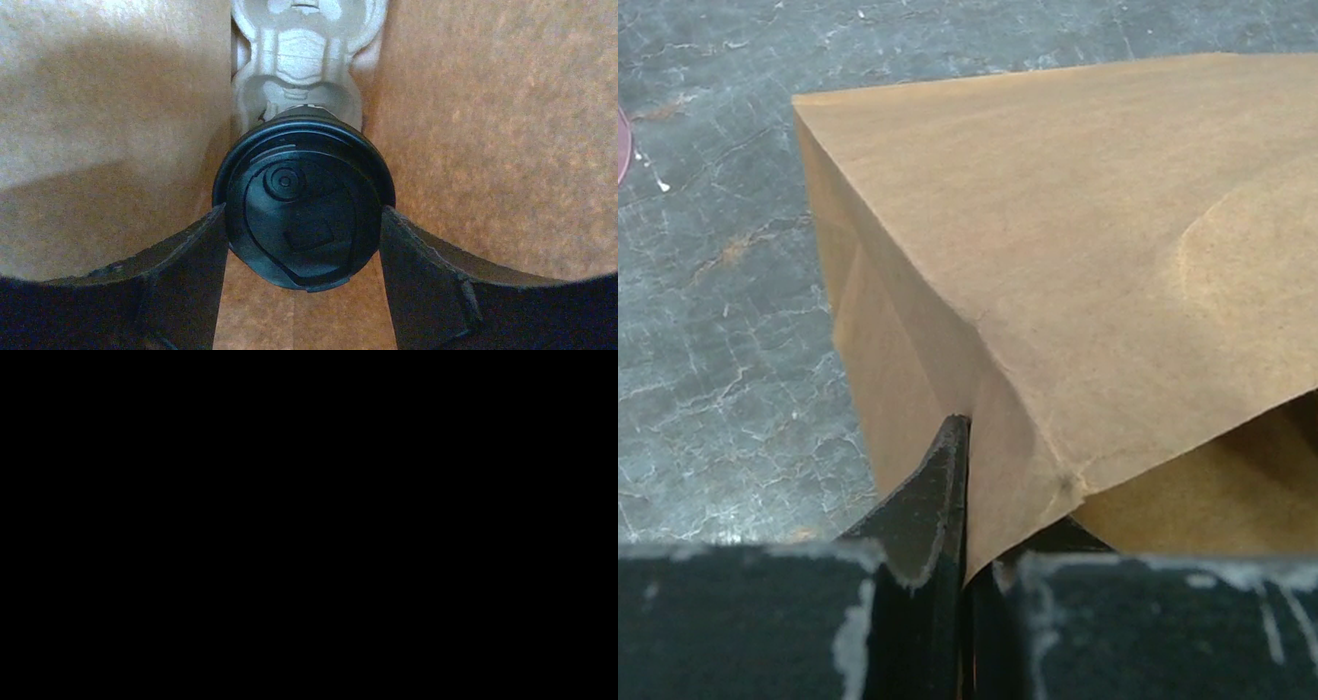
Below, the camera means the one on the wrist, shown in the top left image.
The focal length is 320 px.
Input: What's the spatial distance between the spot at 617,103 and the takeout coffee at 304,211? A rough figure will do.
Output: 11 centimeters
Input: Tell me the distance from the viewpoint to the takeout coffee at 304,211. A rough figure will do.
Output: 13 centimeters
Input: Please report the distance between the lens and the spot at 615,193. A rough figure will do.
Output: 10 centimeters
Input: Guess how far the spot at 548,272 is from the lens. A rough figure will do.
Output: 11 centimeters
